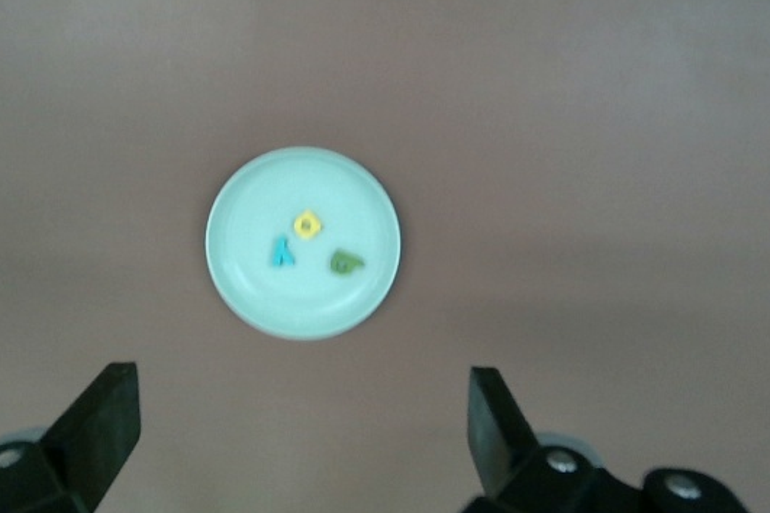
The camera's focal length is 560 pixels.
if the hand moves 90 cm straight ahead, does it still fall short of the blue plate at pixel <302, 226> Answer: Nope
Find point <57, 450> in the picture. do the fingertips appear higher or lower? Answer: Higher
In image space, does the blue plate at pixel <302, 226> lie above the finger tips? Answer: Yep
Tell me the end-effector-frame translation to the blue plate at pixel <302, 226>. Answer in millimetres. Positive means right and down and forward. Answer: (-31, 44, 423)
